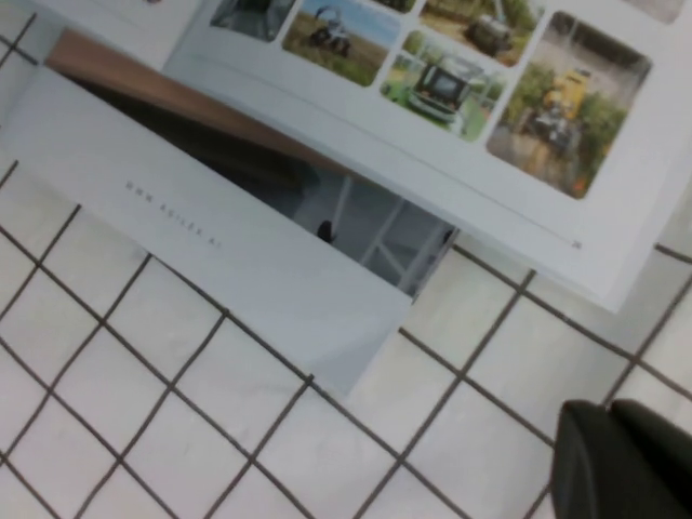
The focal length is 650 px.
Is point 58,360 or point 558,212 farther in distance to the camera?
point 58,360

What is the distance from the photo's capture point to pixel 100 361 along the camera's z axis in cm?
30.9

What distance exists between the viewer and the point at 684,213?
250 mm

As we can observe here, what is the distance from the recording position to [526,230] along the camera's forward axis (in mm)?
254

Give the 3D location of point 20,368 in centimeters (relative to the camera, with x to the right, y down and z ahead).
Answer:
(-15.8, 4.6, 32.2)

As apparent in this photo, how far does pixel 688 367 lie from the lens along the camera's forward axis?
0.24 meters

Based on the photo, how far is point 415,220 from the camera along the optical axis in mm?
273

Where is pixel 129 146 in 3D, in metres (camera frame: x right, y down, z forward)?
(-0.102, -0.061, 0.314)

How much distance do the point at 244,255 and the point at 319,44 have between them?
9.6 cm

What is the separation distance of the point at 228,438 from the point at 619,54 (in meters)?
0.22

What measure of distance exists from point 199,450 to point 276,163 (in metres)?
0.13

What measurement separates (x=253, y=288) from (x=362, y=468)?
0.290 feet

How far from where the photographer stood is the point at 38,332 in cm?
32.3

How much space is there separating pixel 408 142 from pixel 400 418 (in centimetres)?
11.2

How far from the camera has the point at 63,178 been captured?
320 mm

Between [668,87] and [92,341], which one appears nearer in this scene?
[668,87]

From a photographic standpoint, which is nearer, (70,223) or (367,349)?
(367,349)

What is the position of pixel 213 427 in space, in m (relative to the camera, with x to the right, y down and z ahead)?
(-0.057, 0.067, 0.286)

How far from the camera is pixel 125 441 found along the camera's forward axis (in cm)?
29.7

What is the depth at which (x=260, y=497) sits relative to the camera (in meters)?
0.27

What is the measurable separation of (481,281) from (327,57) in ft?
0.37
